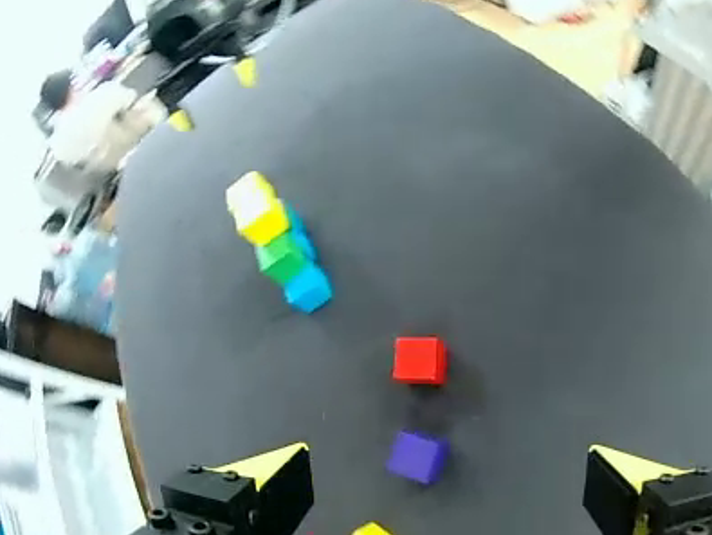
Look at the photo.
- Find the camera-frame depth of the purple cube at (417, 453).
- about 23.0 centimeters
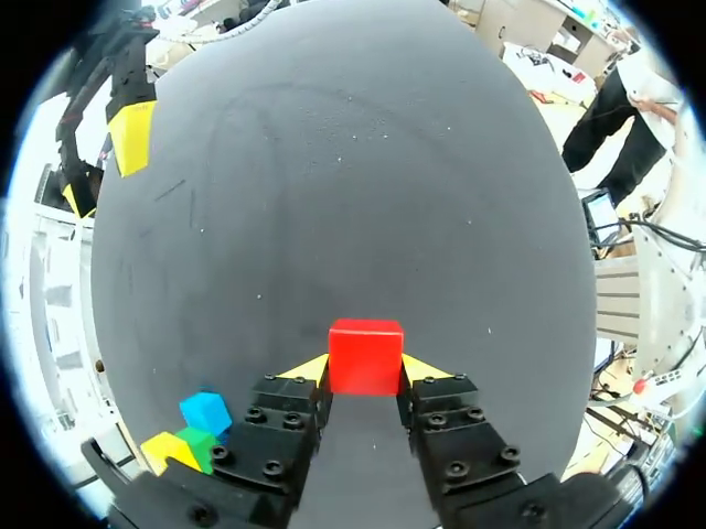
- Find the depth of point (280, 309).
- about 15.1 centimeters
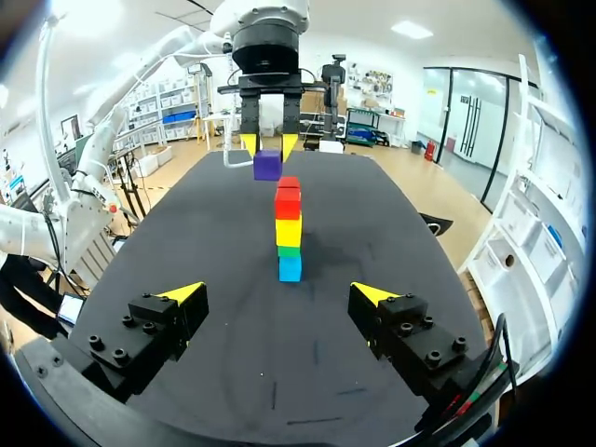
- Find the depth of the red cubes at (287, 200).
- about 23.1 centimeters
